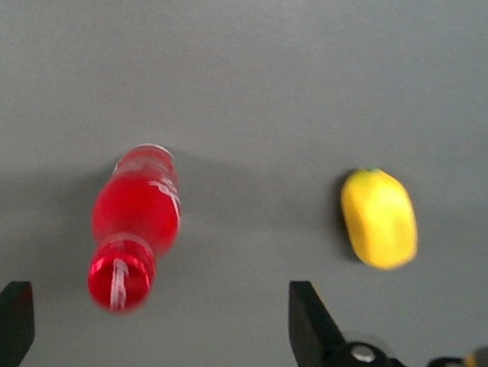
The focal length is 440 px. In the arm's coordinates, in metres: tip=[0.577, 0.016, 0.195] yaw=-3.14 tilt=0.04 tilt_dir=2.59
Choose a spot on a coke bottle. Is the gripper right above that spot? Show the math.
Coke bottle: at (135, 223)
Spot straight below the gripper: (160, 224)
Gap right in the picture ≈ -0.012 m
Gap up in the picture ≈ 0.004 m
Picture right, in the arm's axes = (cos(yaw), sin(yaw)) = (cos(-3.14), sin(-3.14)) = (-1.000, -0.002)
Picture up, in the arm's axes = (-sin(yaw), cos(yaw)) = (0.002, -1.000)
Move = gap right · picture right + gap up · picture up = -0.012 · (-1.000, -0.002) + 0.004 · (0.002, -1.000) = (0.012, -0.004) m
Goal = tip + move = (0.577, 0.016) + (0.012, -0.004) = (0.589, 0.012) m
Length of the move = √(0.012² + (-0.004)²) = 0.013 m
Lined up (within 0.02 m)? 0.013 < 0.02, so yes
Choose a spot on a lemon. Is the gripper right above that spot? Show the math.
Lemon: at (379, 218)
Spot straight below the gripper: (160, 224)
Gap right in the picture ≈ 0.163 m
Gap up in the picture ≈ -0.034 m
Picture right, in the arm's axes = (cos(yaw), sin(yaw)) = (cos(-3.14), sin(-3.14)) = (-1.000, -0.002)
Picture up, in the arm's axes = (-sin(yaw), cos(yaw)) = (0.002, -1.000)
Move = gap right · picture right + gap up · picture up = 0.163 · (-1.000, -0.002) + (-0.034) · (0.002, -1.000) = (-0.163, 0.034) m
Goal = tip + move = (0.577, 0.016) + (-0.163, 0.034) = (0.414, 0.050) m
Length of the move = √((-0.163)² + 0.034²) = 0.167 m
Lined up (within 0.02 m)? 0.167 ≥ 0.02, so no
